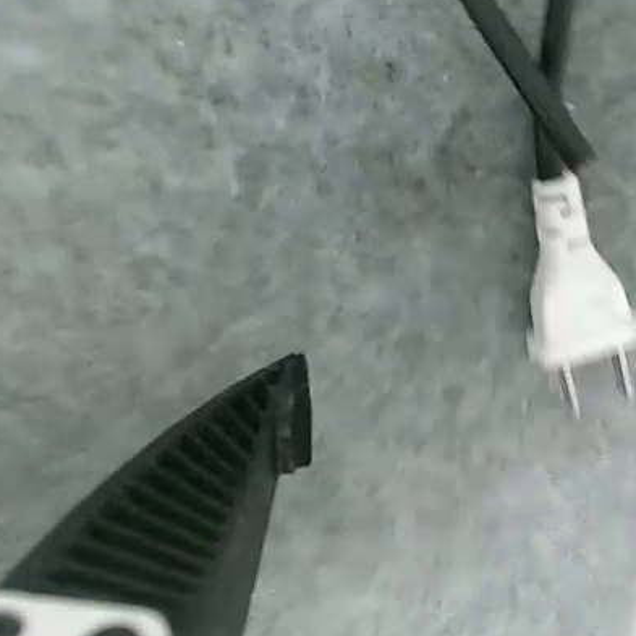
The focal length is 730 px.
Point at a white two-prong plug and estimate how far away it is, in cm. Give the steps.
Pixel: (585, 319)
Edges: (532, 315), (616, 276)
Size in pixels = √((616 − 532)² + (315 − 276)²) = 93 px
True size ≈ 2.0 cm
Distance from the camera = focal length × true size ÷ size in pixels = 730 × 2.0 ÷ 93 = 15.7 cm
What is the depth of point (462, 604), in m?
0.197
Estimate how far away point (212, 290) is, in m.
0.155
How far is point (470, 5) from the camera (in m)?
0.141
